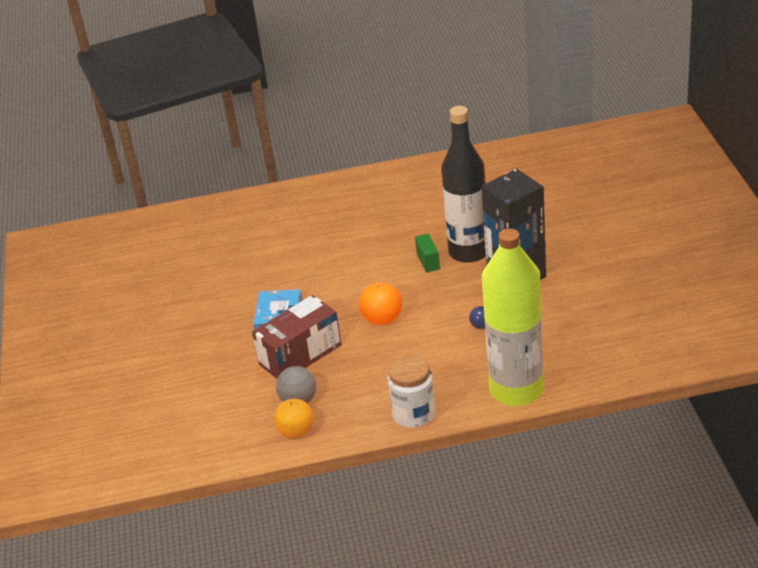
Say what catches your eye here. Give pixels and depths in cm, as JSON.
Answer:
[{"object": "jar", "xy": [411, 391], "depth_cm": 214.0}]

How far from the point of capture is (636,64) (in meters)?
4.46

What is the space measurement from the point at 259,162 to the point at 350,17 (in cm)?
92.0

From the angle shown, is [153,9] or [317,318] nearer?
[317,318]

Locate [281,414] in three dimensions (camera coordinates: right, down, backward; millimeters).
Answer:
(-153, 206, -2172)

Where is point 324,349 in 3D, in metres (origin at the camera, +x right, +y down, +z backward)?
(-0.092, 0.110, -2.341)

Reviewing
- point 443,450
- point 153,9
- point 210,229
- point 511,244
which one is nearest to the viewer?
point 511,244

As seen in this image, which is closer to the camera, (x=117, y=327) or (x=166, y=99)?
(x=117, y=327)

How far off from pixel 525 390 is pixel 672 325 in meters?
0.31

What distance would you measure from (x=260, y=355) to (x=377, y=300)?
218 mm

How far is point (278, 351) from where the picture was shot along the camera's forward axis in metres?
2.27

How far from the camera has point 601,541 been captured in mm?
2952

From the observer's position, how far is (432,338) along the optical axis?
2.36 meters

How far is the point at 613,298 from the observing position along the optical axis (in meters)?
2.39

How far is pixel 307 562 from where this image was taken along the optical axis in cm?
298.6

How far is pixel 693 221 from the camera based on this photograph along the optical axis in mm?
2540

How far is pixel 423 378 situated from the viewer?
2.14 meters

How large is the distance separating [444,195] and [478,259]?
14.7 cm
